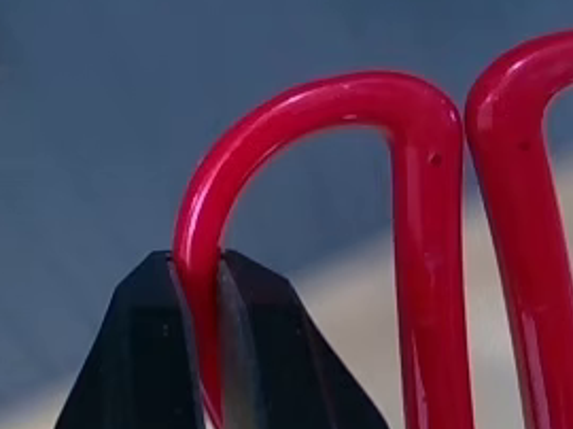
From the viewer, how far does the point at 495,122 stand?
0.401ft

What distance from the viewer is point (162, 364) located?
9.6 centimetres

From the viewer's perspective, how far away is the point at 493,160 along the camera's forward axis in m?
0.123

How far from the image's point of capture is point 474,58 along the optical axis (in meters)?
0.308

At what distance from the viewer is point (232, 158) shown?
0.408ft

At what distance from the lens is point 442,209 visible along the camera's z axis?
0.404ft

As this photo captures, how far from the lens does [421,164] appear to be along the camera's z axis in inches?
4.91
